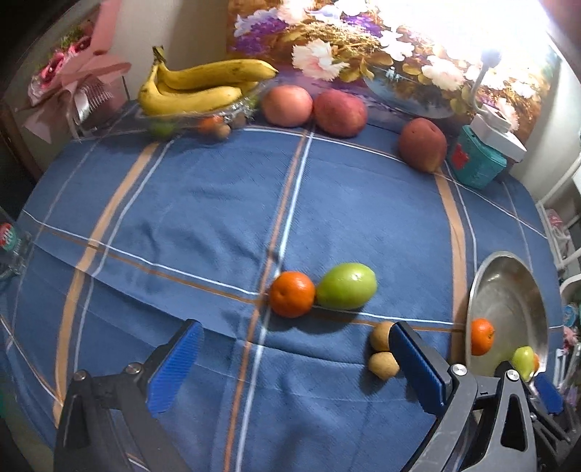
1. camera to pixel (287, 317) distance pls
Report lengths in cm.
approx. 17.8cm
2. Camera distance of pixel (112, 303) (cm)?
approx. 16.6cm
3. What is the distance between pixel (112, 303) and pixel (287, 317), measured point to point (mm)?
approx. 178mm
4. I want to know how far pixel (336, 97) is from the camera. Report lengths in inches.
approx. 9.7in
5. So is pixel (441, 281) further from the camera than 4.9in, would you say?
yep
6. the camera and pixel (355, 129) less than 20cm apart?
nope
